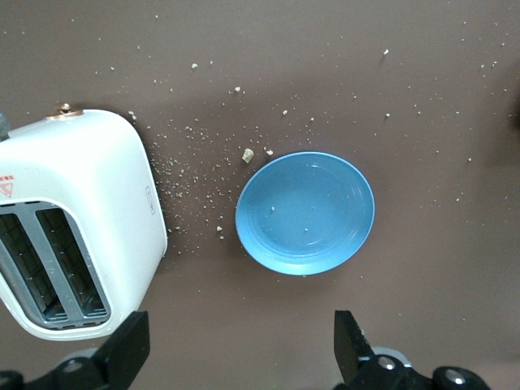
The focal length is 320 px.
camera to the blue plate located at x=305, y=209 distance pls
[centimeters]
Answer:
46.1 centimeters.
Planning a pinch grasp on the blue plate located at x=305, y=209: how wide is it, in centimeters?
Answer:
19.6 centimeters.
